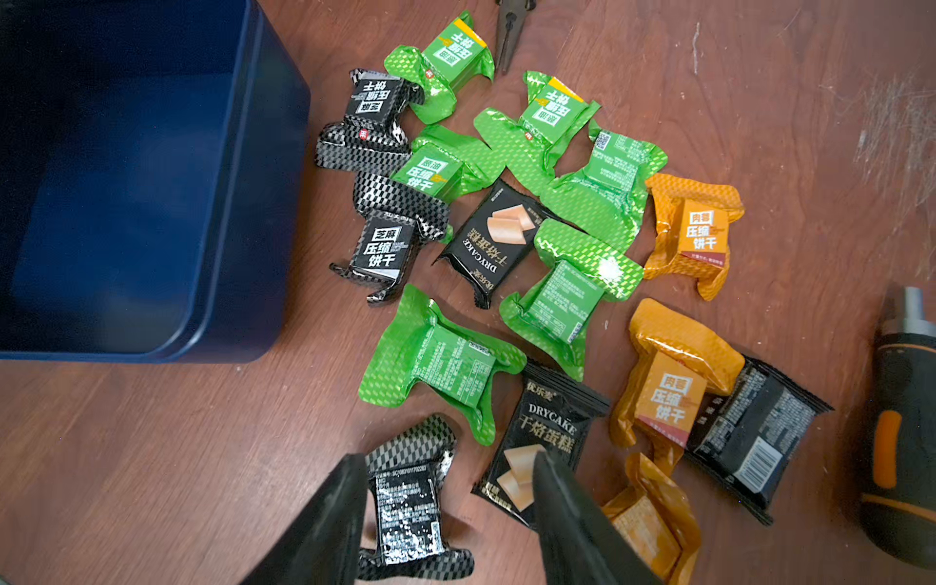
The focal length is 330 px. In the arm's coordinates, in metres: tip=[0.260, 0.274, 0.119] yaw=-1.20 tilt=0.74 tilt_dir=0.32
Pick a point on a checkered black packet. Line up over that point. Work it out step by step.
Checkered black packet: pixel (407, 466)
Going straight down, the gripper lands at: (450, 433)
Offset right in the picture ~ -0.023 m
Offset up in the picture ~ -0.015 m
Picture right, in the arm's axes = (cos(yaw), sin(yaw)) = (cos(-1.20), sin(-1.20)) = (0.362, -0.932)
Picture up, in the arm's axes = (-sin(yaw), cos(yaw)) = (0.932, 0.362)
Move = offset right * picture right + offset up * picture up = -0.023 * (0.362, -0.932) + (-0.015) * (0.932, 0.362) = (-0.022, 0.016) m
Goal = tip + move = (0.260, 0.274) + (-0.022, 0.016) = (0.238, 0.290) m
Distance to move = sqrt((-0.022)**2 + 0.016**2) = 0.027 m
Already lined up (within 0.02 m)? 0.027 >= 0.02, so no
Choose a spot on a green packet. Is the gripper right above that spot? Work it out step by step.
Green packet: pixel (434, 352)
Going straight down, the gripper lands at: (450, 433)
Offset right in the picture ~ -0.009 m
Offset up in the picture ~ 0.042 m
Picture right, in the arm's axes = (cos(yaw), sin(yaw)) = (cos(-1.20), sin(-1.20)) = (0.362, -0.932)
Picture up, in the arm's axes = (-sin(yaw), cos(yaw)) = (0.932, 0.362)
Move = offset right * picture right + offset up * picture up = -0.009 * (0.362, -0.932) + 0.042 * (0.932, 0.362) = (0.036, 0.024) m
Goal = tip + move = (0.260, 0.274) + (0.036, 0.024) = (0.296, 0.298) m
Distance to move = sqrt(0.036**2 + 0.024**2) = 0.043 m
Lined up (within 0.02 m)? 0.043 >= 0.02, so no
